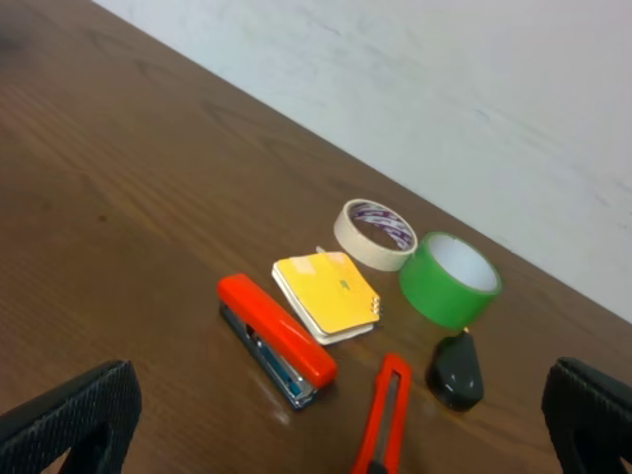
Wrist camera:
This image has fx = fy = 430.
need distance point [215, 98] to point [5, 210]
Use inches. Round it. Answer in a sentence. The distance separating point [215, 98] and point [5, 210] is roughly 13 in.
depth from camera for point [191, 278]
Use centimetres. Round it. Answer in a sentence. Point [191, 278] sits 33 cm from the camera.
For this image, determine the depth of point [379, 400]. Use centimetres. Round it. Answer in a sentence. Looking through the camera, point [379, 400] is about 30 cm away.
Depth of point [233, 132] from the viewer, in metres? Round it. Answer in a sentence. Looking through the camera, point [233, 132] is about 0.53 m away.
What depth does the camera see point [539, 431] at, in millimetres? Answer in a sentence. Point [539, 431] is at a depth of 347 mm.
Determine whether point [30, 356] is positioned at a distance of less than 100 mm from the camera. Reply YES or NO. NO
